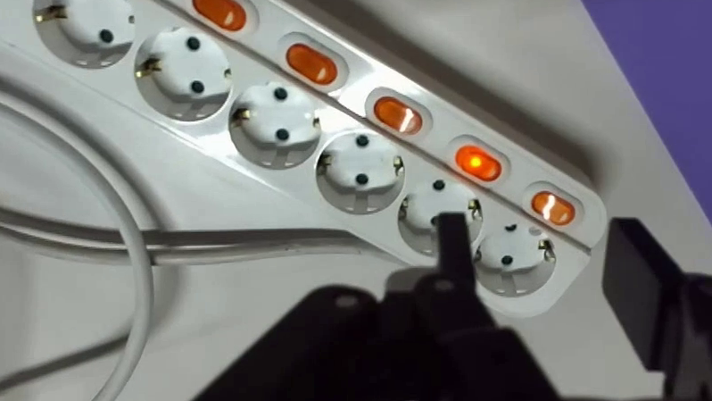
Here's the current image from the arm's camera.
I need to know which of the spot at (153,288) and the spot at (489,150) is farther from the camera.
the spot at (153,288)
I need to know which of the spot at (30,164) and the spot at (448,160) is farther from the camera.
the spot at (30,164)
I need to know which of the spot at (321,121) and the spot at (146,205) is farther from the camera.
the spot at (146,205)
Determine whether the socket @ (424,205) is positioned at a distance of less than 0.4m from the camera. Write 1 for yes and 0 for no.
1
